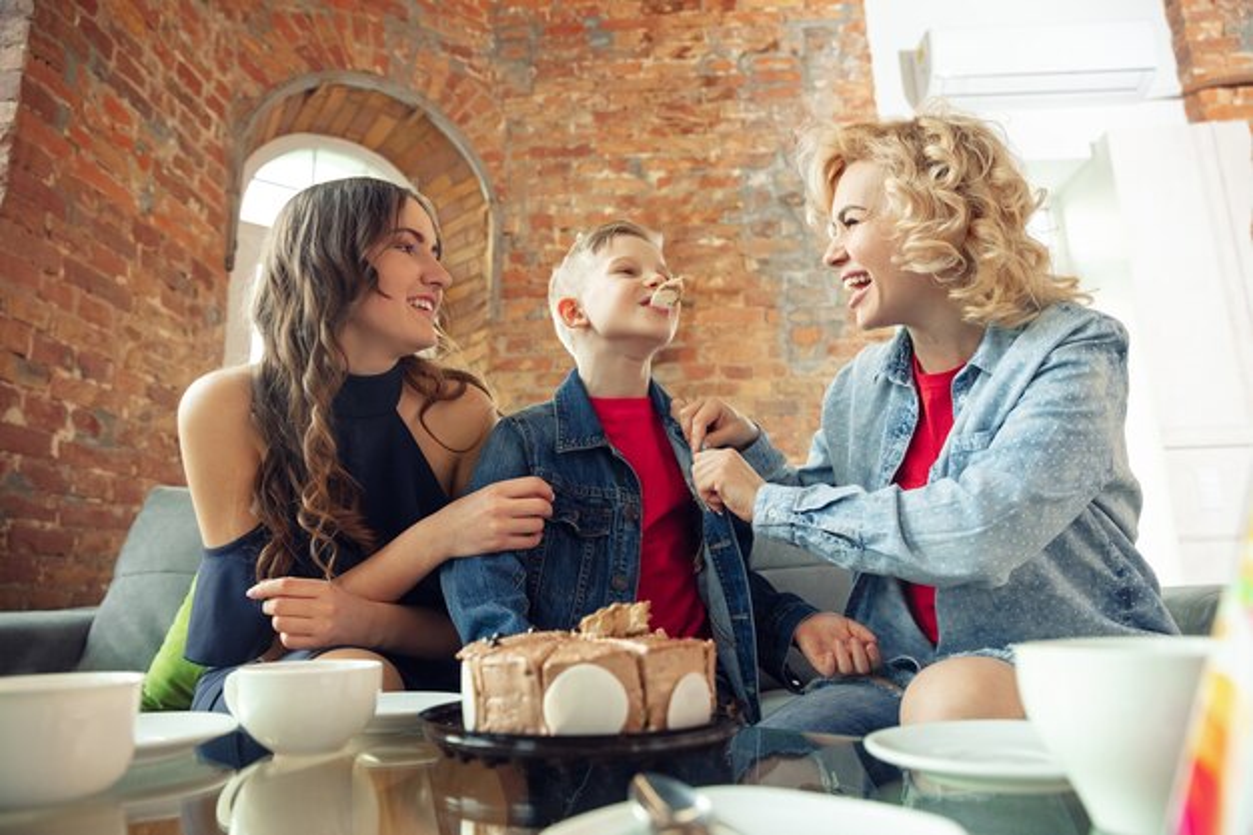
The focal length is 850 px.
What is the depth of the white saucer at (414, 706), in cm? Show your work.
Endpoints: (377, 701), (459, 701)
Real span ~ 7.9 cm
Span in the image = 459 - 377 = 82 px
Distance = focal length * real span / span in the image = 850 * 7.9 / 82 = 81.9 cm
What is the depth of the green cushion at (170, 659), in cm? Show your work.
Endpoints: (194, 577), (149, 712)
Real span ~ 25.8 cm
Span in the image = sqrt((194 - 149)**2 + (712 - 577)**2) = 142 px
Distance = focal length * real span / span in the image = 850 * 25.8 / 142 = 154.4 cm
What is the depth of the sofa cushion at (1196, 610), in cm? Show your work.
Endpoints: (1163, 592), (1222, 592)
Real span ~ 11.1 cm
Span in the image = 1222 - 1163 = 59 px
Distance = focal length * real span / span in the image = 850 * 11.1 / 59 = 159.9 cm
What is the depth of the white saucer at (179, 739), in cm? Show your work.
Endpoints: (134, 734), (237, 729)
Real span ~ 8.6 cm
Span in the image = sqrt((237 - 134)**2 + (734 - 729)**2) = 103 px
Distance = focal length * real span / span in the image = 850 * 8.6 / 103 = 71.0 cm
